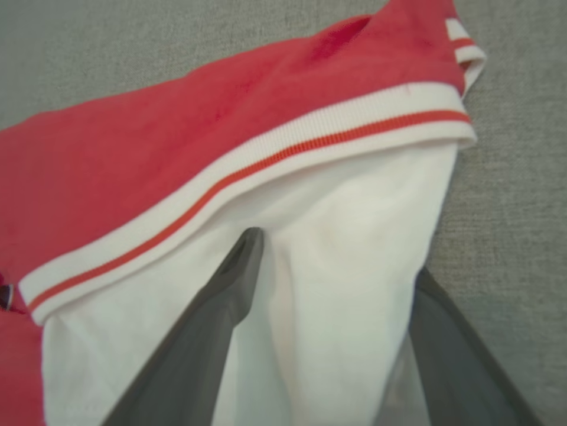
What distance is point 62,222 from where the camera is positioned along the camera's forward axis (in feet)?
0.480

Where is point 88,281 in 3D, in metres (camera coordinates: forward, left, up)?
(0.129, 0.083, -0.029)

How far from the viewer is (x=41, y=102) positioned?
0.186 m

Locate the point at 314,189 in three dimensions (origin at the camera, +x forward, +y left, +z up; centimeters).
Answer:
(10.0, -1.1, 0.8)

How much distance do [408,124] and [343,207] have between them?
0.033 meters

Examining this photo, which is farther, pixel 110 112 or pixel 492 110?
pixel 110 112

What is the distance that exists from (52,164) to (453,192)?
18.9 centimetres

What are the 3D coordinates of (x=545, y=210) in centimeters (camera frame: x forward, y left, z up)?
(7.9, -7.8, 0.1)

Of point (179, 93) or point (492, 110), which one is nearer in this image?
point (492, 110)

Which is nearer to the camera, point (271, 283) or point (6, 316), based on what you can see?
point (271, 283)

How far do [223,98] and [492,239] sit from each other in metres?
0.111

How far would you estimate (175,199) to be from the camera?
119 millimetres

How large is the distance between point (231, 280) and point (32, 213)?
13.9 cm

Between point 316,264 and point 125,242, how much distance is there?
8.3 centimetres

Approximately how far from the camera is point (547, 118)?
0.270 feet

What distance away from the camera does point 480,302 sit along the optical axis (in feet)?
0.268

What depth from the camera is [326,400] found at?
3.52 inches

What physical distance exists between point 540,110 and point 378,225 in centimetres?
6.3

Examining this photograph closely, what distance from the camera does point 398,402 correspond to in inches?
3.34

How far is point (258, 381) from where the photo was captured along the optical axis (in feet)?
0.320

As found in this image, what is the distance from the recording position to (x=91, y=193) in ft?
0.471
